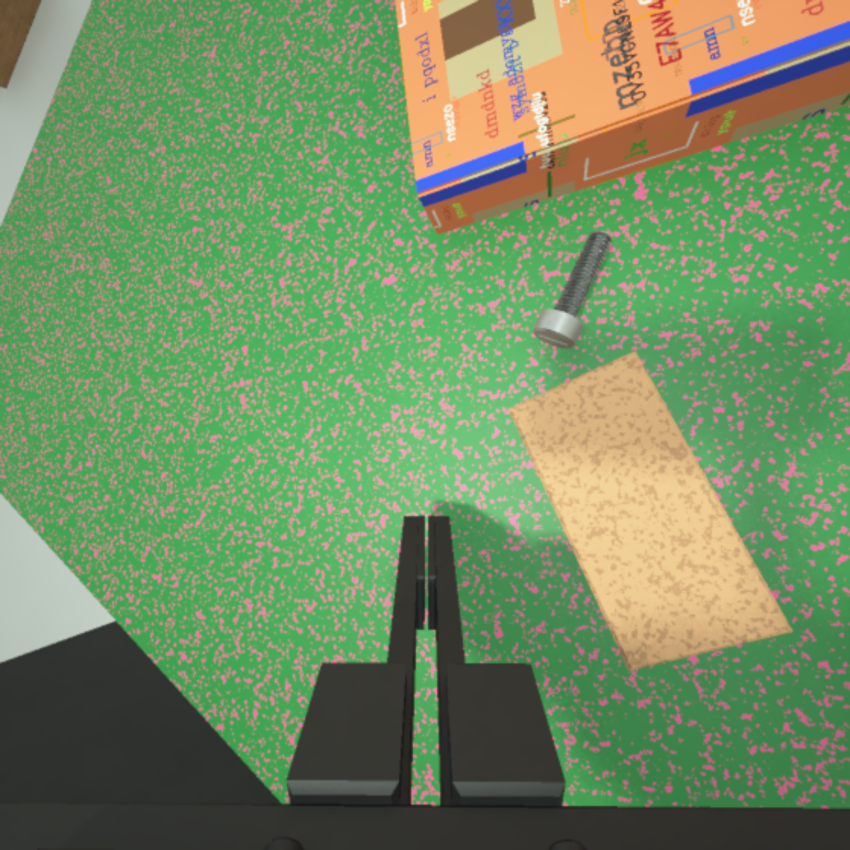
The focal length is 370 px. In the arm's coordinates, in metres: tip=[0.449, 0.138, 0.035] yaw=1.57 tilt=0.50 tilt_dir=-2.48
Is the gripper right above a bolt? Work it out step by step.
Bolt: pixel (563, 321)
Where the gripper would land: (439, 529)
Offset right in the picture: about 0.047 m
Offset up in the picture: about 0.071 m
Picture right, in the arm's axes = (cos(yaw), sin(yaw)) = (cos(1.57), sin(1.57)) = (0.001, 1.000)
Picture up, in the arm's axes = (-sin(yaw), cos(yaw)) = (-1.000, 0.001)
Move = offset right * picture right + offset up * picture up = 0.047 * (0.001, 1.000) + 0.071 * (-1.000, 0.001) = (-0.071, 0.047) m
Goal = tip + move = (0.449, 0.138) + (-0.071, 0.047) = (0.378, 0.185) m
Length of the move = sqrt((-0.071)^2 + 0.047^2) = 0.085 m
Lined up (within 0.02 m)? 0.085 >= 0.02, so no
